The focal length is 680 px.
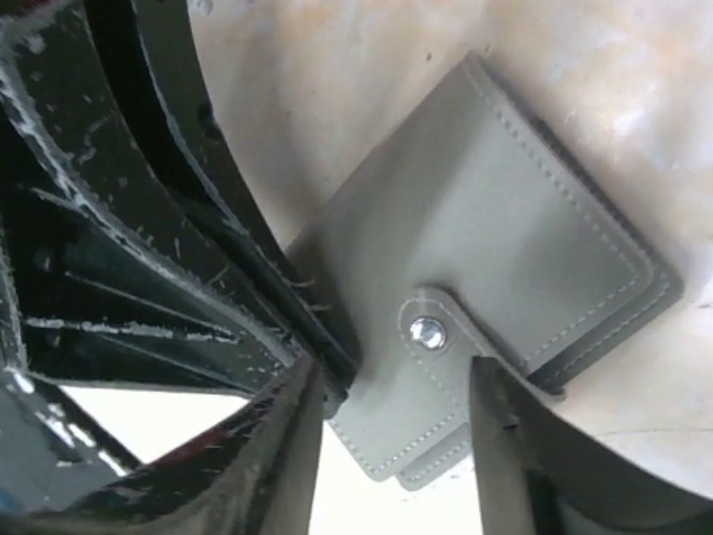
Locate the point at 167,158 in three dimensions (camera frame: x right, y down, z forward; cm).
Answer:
(-4.3, -2.5, 15.8)

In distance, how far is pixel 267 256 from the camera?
17.0 cm

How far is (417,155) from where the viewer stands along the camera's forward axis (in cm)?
17.4

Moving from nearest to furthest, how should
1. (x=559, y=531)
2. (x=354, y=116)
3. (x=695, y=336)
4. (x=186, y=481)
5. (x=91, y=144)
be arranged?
(x=559, y=531), (x=186, y=481), (x=91, y=144), (x=695, y=336), (x=354, y=116)

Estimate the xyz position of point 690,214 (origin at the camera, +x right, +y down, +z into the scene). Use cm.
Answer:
(8.2, -1.3, 15.9)

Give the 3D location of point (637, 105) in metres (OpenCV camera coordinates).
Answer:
(0.069, -0.040, 0.161)

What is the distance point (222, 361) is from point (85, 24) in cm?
8.7

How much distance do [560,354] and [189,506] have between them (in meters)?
0.117

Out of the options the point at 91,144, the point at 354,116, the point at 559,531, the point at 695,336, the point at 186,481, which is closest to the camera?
the point at 559,531

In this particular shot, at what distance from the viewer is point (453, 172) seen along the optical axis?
0.553 ft

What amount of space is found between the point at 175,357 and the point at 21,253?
0.159 feet

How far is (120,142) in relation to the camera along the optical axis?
13.6cm

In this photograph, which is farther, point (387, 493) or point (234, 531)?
point (387, 493)

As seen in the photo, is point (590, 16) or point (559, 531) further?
point (590, 16)

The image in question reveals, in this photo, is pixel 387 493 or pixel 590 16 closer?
pixel 590 16

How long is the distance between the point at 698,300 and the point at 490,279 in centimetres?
5.2

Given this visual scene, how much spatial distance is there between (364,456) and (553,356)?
2.68 inches

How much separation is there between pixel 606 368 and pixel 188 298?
0.356 ft

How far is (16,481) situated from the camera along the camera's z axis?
306 mm

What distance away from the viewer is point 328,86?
0.662 ft

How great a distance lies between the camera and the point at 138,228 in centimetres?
13.9

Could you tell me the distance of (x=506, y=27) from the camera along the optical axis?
0.569ft

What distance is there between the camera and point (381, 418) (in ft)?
0.638
